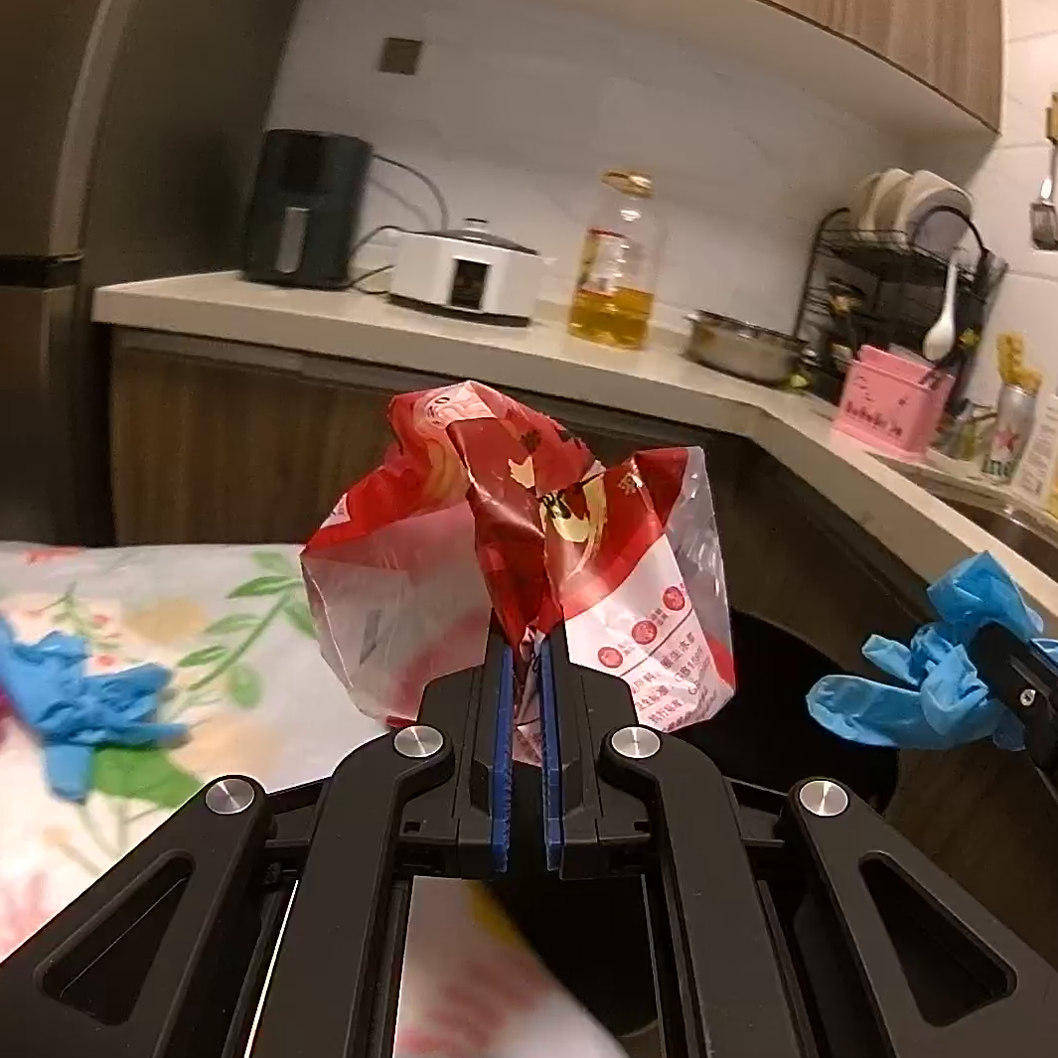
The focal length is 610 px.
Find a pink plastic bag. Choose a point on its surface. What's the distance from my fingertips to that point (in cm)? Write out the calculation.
Where the fingertips would meet: pixel (527, 636), depth ~ 13.1 cm
Pink plastic bag: pixel (487, 511), depth ~ 12.0 cm
Forward = object depth - fingertip depth = 12.0 - 13.1 = -1.1 cm
Right of the fingertips ~ -0.8 cm
Down from the fingertips ~ -2.8 cm
Distance = sqrt(forward**2 + right**2 + down**2) = sqrt((-1.1)**2 + (-0.8)**2 + (-2.8)**2) = 3.1 cm
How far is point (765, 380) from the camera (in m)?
1.142
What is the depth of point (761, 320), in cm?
135.0
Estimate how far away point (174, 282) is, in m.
0.837
